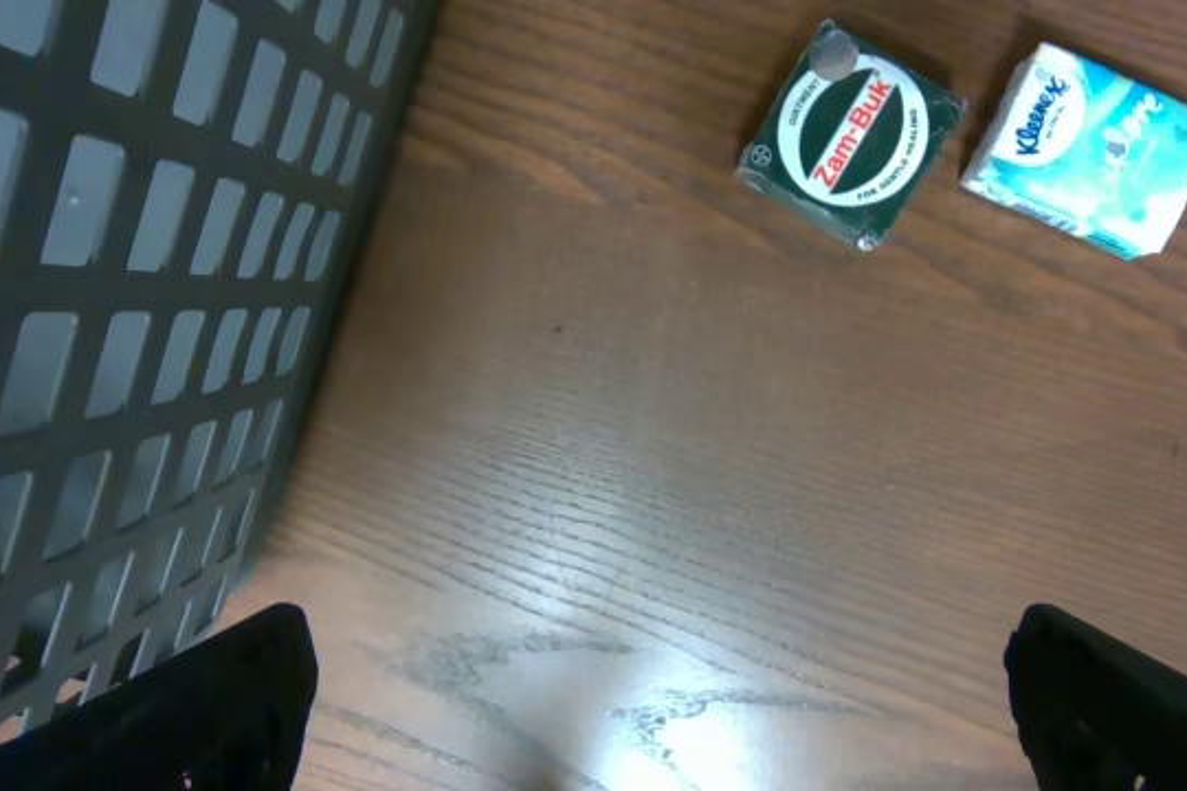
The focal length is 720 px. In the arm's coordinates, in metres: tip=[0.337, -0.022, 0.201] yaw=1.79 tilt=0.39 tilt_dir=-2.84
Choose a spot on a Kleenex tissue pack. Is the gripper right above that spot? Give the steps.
Kleenex tissue pack: at (1095, 150)
Where the gripper would land: (669, 445)
Gap right in the image ~ 0.155 m
Gap up in the image ~ 0.114 m
Image right, in the arm's axes = (cos(yaw), sin(yaw)) = (cos(1.79), sin(1.79)) = (-0.217, 0.976)
Image up, in the arm's axes = (-sin(yaw), cos(yaw)) = (-0.976, -0.217)
Move = gap right * image right + gap up * image up = 0.155 * (-0.217, 0.976) + 0.114 * (-0.976, -0.217) = (-0.145, 0.127) m
Goal = tip + move = (0.337, -0.022) + (-0.145, 0.127) = (0.192, 0.105) m
Length of the move = sqrt((-0.145)**2 + 0.127**2) = 0.193 m
Lined up (within 0.02 m)? 0.193 >= 0.02, so no
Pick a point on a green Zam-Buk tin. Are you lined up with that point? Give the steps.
Green Zam-Buk tin: at (860, 121)
Where the gripper would land: (669, 445)
Gap right in the image ~ 0.070 m
Gap up in the image ~ 0.126 m
Image right, in the arm's axes = (cos(yaw), sin(yaw)) = (cos(1.79), sin(1.79)) = (-0.217, 0.976)
Image up, in the arm's axes = (-sin(yaw), cos(yaw)) = (-0.976, -0.217)
Move = gap right * image right + gap up * image up = 0.070 * (-0.217, 0.976) + 0.126 * (-0.976, -0.217) = (-0.138, 0.041) m
Goal = tip + move = (0.337, -0.022) + (-0.138, 0.041) = (0.199, 0.019) m
Length of the move = sqrt((-0.138)**2 + 0.041**2) = 0.144 m
Lined up (within 0.02 m)? 0.144 >= 0.02, so no
